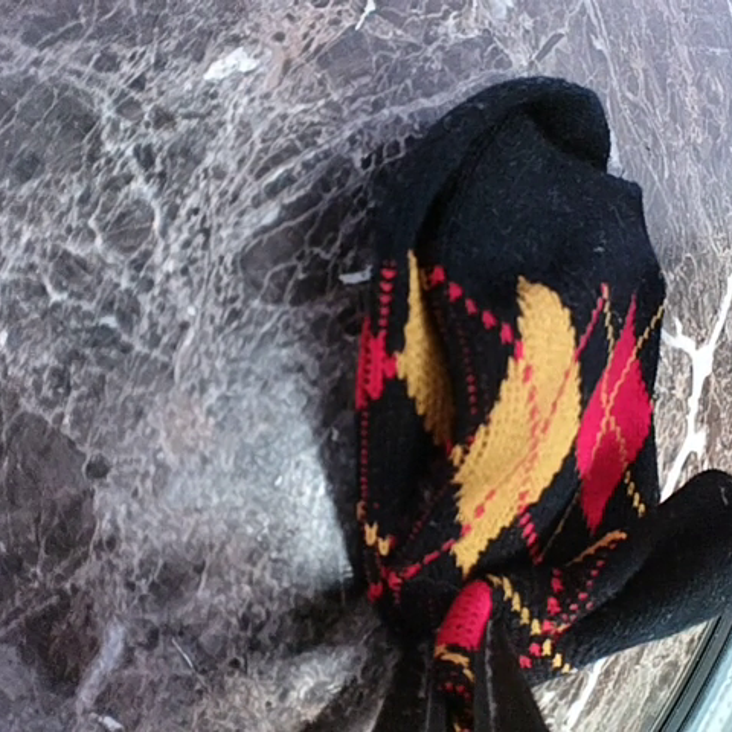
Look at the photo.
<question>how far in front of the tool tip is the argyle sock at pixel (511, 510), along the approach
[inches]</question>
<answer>Approx. 0.5in</answer>
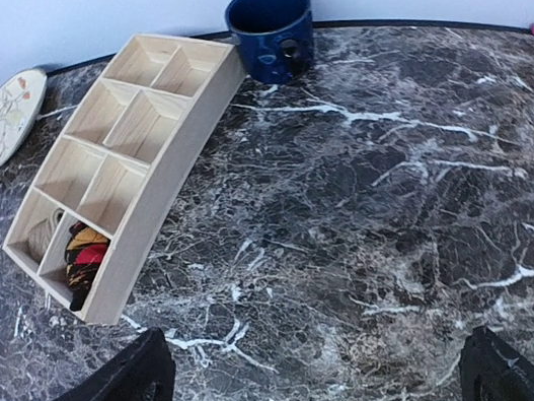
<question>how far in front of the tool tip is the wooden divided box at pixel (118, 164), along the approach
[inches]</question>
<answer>Approx. 9.9in</answer>
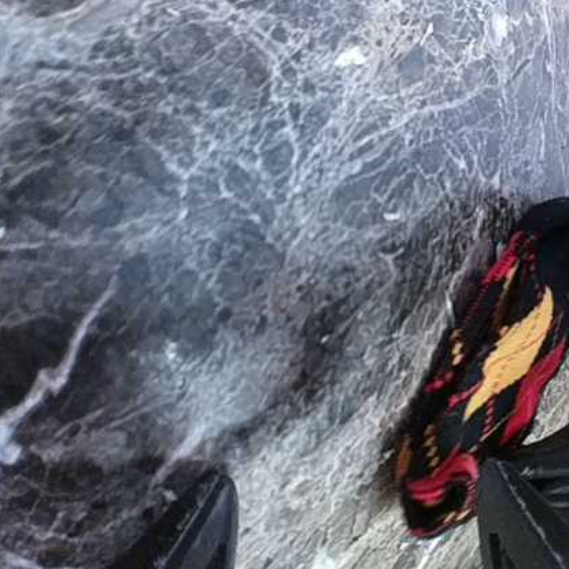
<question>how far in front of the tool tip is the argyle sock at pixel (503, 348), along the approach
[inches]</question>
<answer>Approx. 2.1in</answer>
